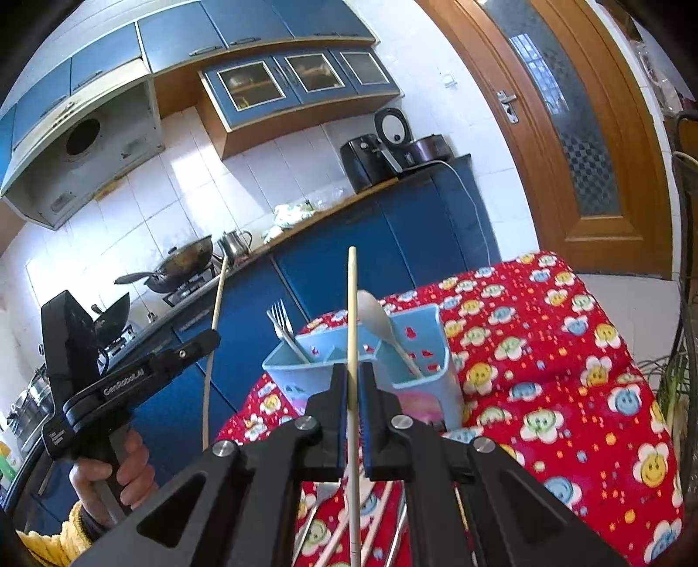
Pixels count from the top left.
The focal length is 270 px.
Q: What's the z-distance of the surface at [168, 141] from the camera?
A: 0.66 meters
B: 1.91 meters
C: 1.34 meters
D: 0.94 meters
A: D
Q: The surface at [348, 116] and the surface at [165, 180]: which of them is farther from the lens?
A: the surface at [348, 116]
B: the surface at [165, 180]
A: A
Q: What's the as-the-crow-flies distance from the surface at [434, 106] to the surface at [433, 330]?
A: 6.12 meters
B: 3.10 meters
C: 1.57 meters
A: C
